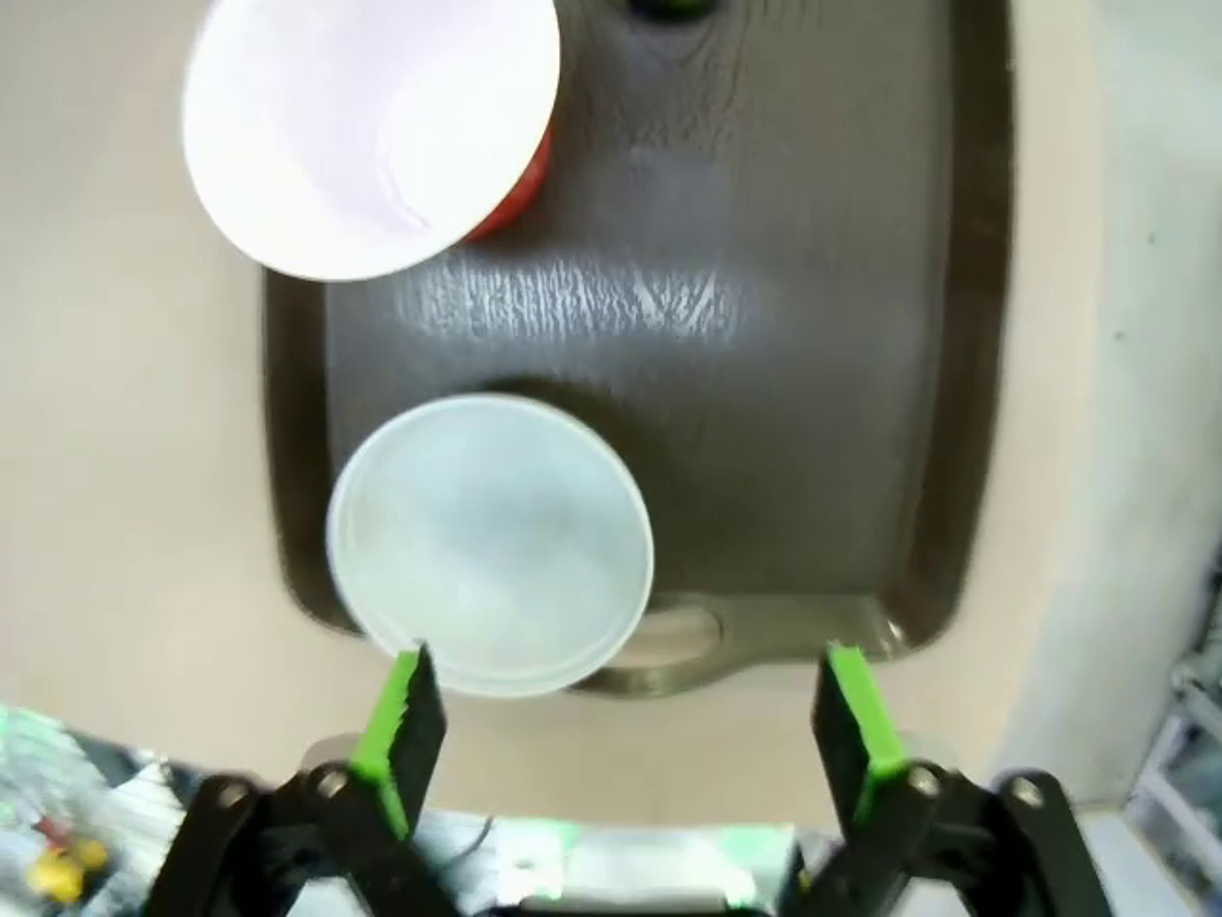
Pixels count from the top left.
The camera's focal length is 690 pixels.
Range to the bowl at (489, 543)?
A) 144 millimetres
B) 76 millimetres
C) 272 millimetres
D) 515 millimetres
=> C)
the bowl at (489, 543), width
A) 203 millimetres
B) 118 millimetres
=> B)
